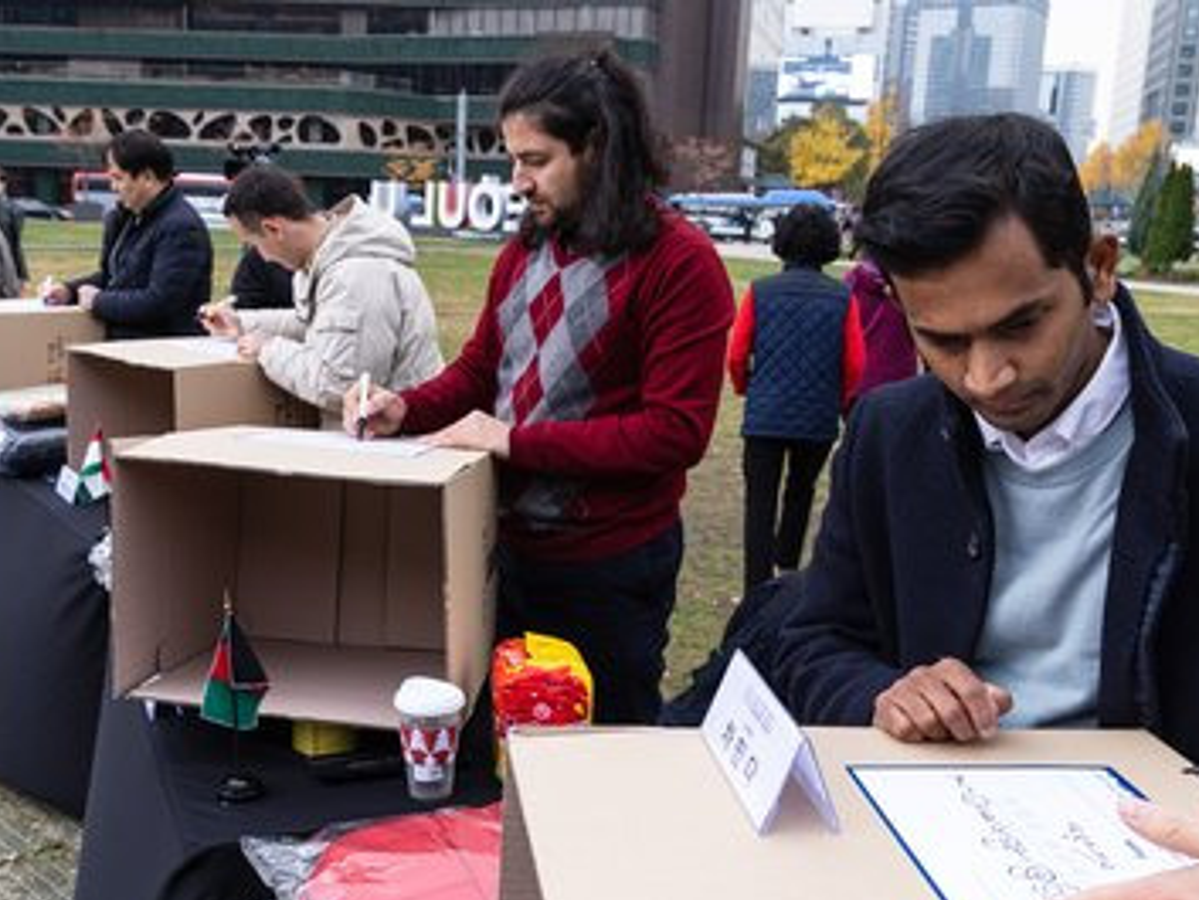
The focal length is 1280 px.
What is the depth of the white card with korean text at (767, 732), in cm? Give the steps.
Edge pixels: (734, 653), (834, 830)
Physical span ≈ 15.0 cm
Apparent span = sqrt((834 - 734)^2 + (830 - 653)^2) = 203 px
Distance from the camera = focal length * physical span / apparent span = 1280 * 15.0 / 203 = 94.6 cm
